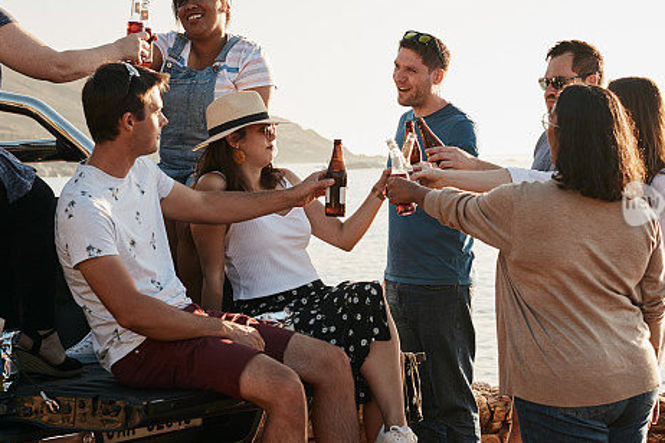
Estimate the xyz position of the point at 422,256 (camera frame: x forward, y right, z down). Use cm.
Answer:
(483, 42, 16)

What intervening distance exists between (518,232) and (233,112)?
1.66 metres

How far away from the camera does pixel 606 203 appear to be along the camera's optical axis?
2869 millimetres

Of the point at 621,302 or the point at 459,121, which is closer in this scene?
the point at 621,302

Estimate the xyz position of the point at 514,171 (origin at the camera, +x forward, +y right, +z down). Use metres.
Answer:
(3.91, 0.69, -0.19)

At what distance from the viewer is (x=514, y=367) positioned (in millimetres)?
2969

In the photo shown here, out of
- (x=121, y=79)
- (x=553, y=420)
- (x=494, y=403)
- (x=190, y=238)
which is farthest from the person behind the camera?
(x=494, y=403)

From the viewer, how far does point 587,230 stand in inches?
112

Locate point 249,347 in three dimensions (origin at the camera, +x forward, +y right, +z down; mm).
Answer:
(3424, -271, 414)

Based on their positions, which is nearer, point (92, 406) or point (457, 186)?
point (92, 406)

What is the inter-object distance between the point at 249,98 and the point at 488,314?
15.9 meters

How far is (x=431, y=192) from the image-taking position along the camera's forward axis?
333 cm

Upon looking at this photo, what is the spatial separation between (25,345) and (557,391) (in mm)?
1635

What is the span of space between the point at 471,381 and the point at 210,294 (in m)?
1.48

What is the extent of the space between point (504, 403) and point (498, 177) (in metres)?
2.30

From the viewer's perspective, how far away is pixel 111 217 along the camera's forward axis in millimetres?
3426

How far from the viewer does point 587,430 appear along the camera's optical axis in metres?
2.86

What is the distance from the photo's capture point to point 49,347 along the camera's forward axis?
334 centimetres

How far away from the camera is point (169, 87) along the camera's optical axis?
461 cm

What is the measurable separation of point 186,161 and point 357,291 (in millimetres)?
1113

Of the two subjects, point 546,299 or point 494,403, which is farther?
point 494,403

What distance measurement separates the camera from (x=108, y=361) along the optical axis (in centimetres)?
342

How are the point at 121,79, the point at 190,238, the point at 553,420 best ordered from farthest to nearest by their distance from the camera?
the point at 190,238 → the point at 121,79 → the point at 553,420
